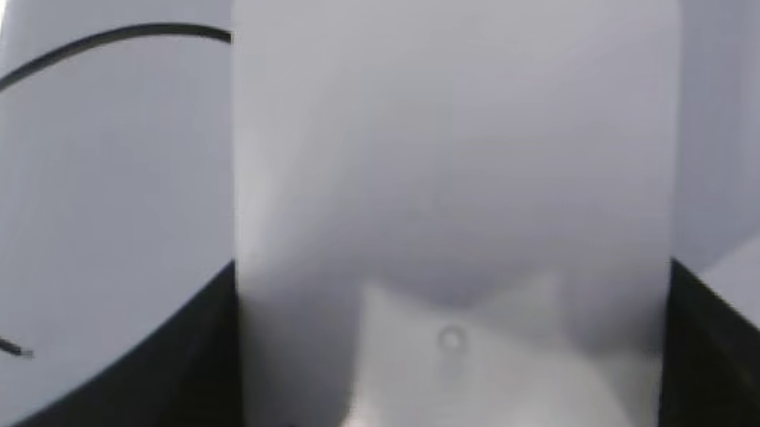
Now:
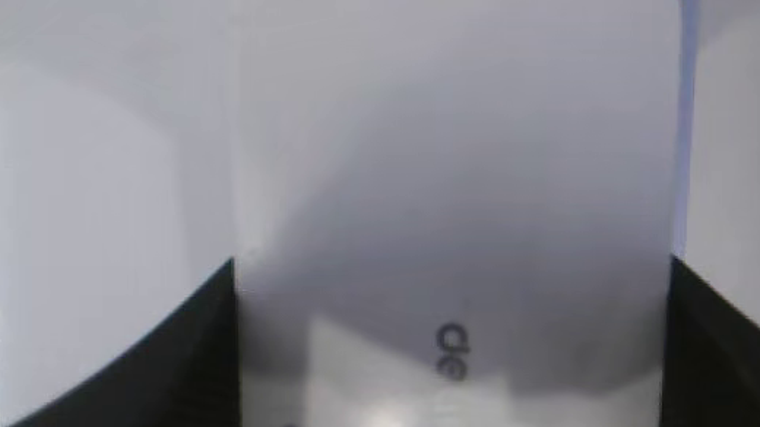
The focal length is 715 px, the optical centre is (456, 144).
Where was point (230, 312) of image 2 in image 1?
on the gripper
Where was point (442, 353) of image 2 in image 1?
moved
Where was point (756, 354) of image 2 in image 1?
on the gripper
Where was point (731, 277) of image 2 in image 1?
out of view
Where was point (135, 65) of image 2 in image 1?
out of view
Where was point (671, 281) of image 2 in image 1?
on the gripper
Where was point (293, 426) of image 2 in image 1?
moved
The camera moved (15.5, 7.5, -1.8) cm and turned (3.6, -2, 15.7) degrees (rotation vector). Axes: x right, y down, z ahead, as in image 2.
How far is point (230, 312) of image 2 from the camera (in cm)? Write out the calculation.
Match in image 1: it moves with the camera, so can't triangulate
Estimated depth ≈ 9.6 cm
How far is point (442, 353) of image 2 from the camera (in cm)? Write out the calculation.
Match in image 1: it moved, so can't triangulate
Estimated depth ≈ 9.7 cm
